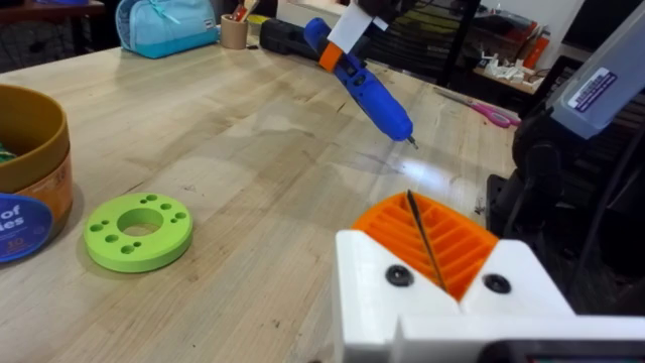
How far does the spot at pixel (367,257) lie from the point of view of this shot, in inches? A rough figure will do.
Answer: Close to 5 in.
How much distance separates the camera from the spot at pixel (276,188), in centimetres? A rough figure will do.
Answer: Depth: 44 cm.
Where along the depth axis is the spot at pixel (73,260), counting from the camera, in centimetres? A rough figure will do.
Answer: About 31 cm.
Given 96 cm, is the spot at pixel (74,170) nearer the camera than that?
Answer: Yes.
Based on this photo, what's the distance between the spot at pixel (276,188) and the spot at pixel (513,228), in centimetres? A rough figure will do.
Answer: It's about 29 cm.
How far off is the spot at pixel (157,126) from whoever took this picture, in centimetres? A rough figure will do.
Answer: Looks like 50 cm.
